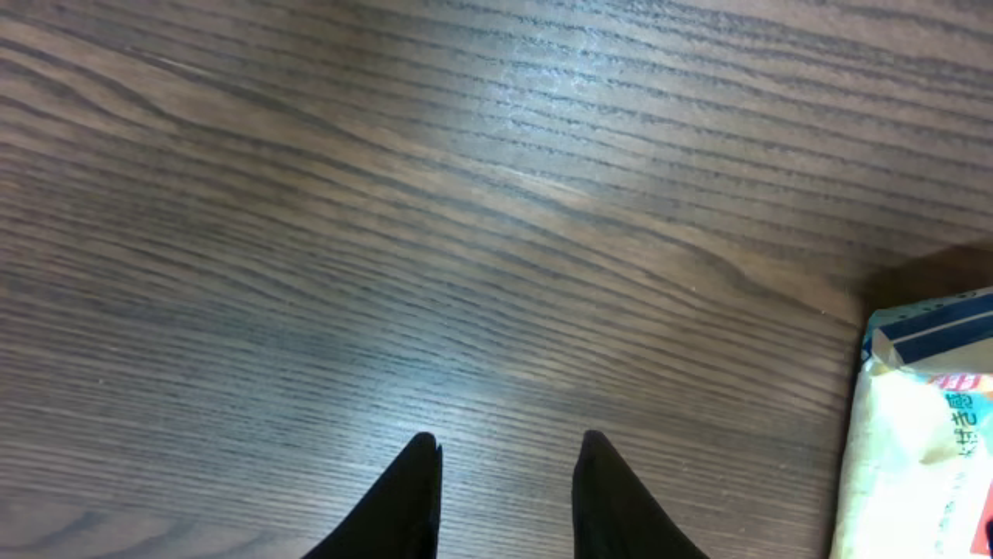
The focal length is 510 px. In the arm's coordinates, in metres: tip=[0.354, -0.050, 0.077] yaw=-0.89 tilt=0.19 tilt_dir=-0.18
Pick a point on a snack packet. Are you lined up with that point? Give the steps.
Snack packet: at (916, 497)
Where the gripper would land: (460, 297)
Error right in the picture ≈ 0.190 m
Error up in the picture ≈ -0.091 m
Picture right, in the arm's axes = (cos(yaw), sin(yaw)) = (cos(-0.89), sin(-0.89)) = (0.629, -0.777)
Picture up, in the arm's axes = (-sin(yaw), cos(yaw)) = (0.777, 0.629)
Move = error right · picture right + error up · picture up = 0.190 · (0.629, -0.777) + (-0.091) · (0.777, 0.629) = (0.049, -0.205) m
Goal = tip + move = (0.354, -0.050) + (0.049, -0.205) = (0.403, -0.255) m
Length of the move = √(0.049² + (-0.205)²) = 0.211 m
Lined up (within 0.02 m)? 0.211 ≥ 0.02, so no
